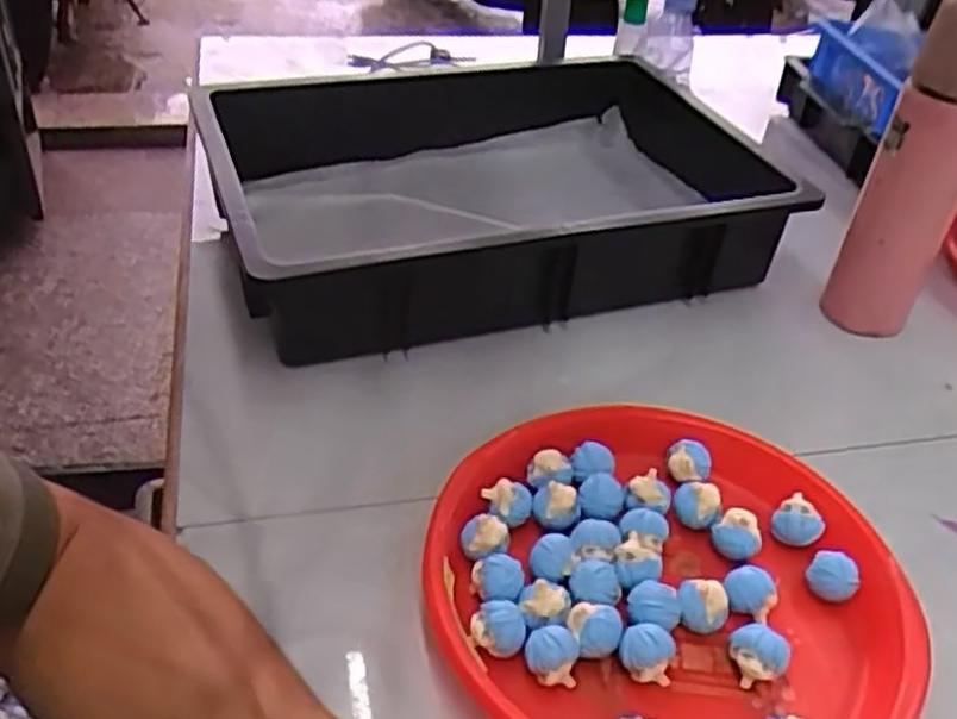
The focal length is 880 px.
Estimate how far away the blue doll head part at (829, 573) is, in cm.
49.3
